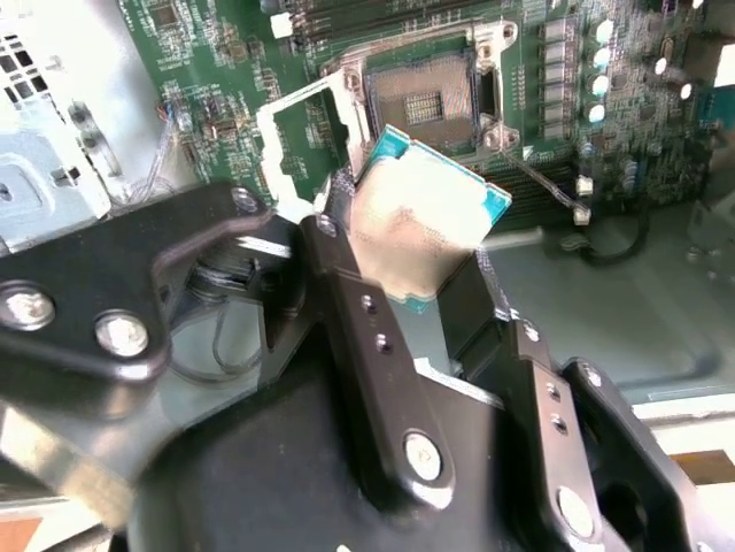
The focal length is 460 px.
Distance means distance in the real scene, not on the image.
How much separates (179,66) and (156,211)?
0.636 feet

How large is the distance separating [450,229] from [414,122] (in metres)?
0.131

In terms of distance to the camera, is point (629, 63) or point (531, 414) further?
point (629, 63)

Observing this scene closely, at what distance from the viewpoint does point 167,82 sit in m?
0.247

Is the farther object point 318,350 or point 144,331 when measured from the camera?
point 318,350

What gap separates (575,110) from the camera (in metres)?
0.251

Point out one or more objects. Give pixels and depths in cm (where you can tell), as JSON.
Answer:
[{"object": "cpu cover", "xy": [295, 144], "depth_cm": 26.6}, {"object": "thin wire lever", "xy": [546, 184]}]

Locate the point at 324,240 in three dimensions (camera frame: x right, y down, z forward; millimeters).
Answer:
(-10, -8, 106)

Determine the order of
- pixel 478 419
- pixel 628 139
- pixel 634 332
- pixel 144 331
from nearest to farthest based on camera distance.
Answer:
pixel 144 331
pixel 478 419
pixel 634 332
pixel 628 139

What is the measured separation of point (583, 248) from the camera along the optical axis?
10.81 inches

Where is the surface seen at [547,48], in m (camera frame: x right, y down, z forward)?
(0.091, -0.113, 0.227)

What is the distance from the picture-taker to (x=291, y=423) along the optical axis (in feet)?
0.213

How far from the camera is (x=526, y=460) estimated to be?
7.7 centimetres

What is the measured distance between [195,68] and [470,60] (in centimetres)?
14.6

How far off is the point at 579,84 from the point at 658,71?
0.039 metres

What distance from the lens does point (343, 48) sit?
0.767 feet

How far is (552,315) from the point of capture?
0.240 metres

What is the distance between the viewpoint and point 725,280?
22.2cm
